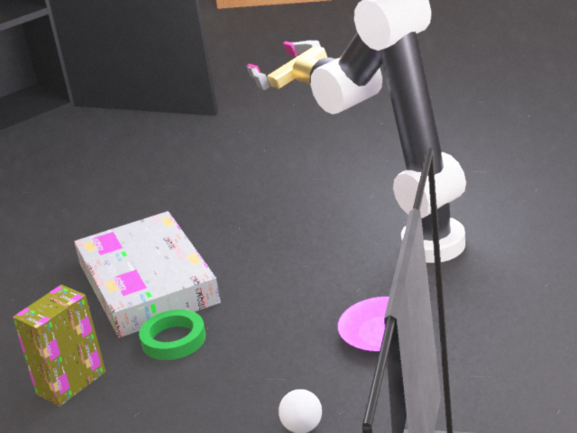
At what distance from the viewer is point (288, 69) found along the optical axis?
2151mm

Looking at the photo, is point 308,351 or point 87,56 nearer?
point 308,351

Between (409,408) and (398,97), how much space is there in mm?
855

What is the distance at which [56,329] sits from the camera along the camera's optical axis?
178.7cm

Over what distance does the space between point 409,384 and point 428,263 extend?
34.57 inches

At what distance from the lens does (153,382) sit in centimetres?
185.6

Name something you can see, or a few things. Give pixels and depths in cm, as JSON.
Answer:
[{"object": "ball", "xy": [300, 411], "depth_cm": 166.9}]

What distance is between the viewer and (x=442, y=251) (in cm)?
203.3

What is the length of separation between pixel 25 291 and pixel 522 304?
2.999 ft

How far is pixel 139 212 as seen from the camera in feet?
7.698

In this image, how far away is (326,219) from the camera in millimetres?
2227

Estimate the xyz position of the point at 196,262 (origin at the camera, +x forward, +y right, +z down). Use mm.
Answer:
(2050, -166, 83)

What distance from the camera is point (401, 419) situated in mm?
1238

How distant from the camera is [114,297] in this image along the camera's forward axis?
78.27 inches

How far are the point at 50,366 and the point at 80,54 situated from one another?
3.775 ft

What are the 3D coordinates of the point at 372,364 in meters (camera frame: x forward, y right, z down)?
(1.824, 0.135, 0.237)

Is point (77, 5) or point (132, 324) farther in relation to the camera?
point (77, 5)

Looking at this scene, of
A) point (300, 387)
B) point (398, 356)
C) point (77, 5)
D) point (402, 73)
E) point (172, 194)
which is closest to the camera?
point (398, 356)
